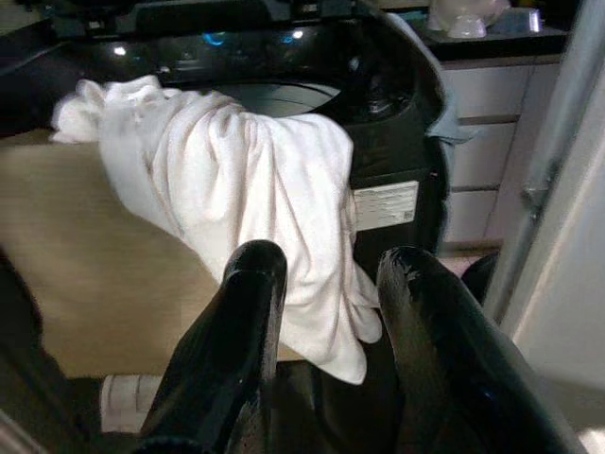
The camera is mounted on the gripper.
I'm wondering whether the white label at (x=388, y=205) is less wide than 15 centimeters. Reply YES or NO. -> YES
